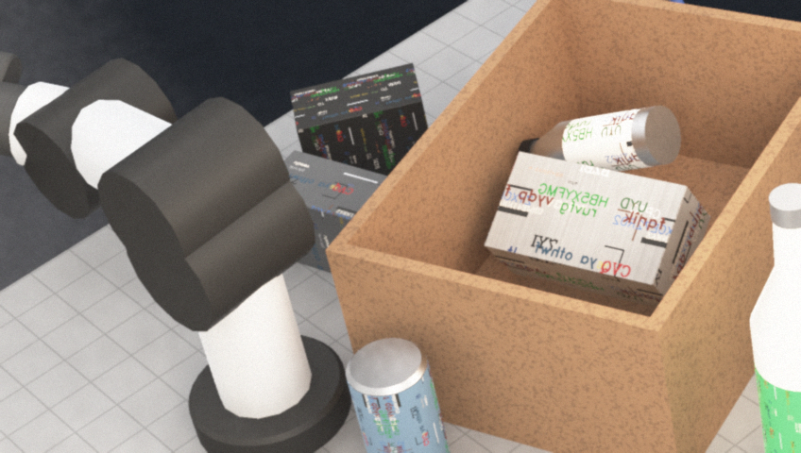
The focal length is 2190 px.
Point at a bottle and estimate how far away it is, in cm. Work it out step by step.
Pixel: (613, 140)
Edge pixels: (537, 155), (679, 132)
Span in the image = sqrt((679 - 537)^2 + (155 - 132)^2) = 144 px
Physical span ≈ 13.4 cm
Distance from the camera = focal length * physical span / span in the image = 2190 * 13.4 / 144 = 203.8 cm
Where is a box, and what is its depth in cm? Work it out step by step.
Pixel: (362, 118)
Edge pixels: (300, 142), (424, 113)
Span in the image = sqrt((424 - 300)^2 + (142 - 113)^2) = 127 px
Physical span ≈ 12.1 cm
Distance from the camera = focal length * physical span / span in the image = 2190 * 12.1 / 127 = 208.7 cm
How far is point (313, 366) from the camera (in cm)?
187.5
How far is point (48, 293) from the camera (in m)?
2.08
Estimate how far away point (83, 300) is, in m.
2.06
